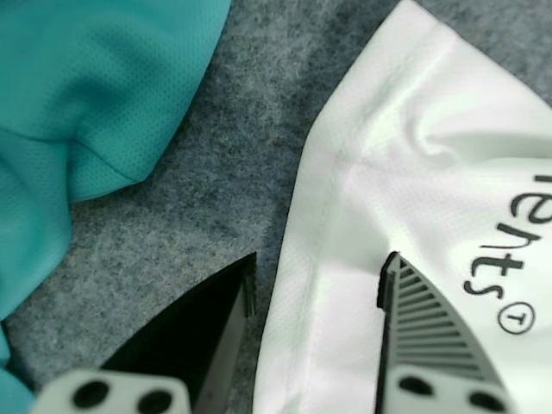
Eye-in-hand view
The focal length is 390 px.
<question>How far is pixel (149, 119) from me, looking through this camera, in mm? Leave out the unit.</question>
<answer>116</answer>
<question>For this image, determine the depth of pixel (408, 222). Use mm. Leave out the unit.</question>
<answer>126</answer>
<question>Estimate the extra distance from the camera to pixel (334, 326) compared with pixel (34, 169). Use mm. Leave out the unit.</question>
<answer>25</answer>
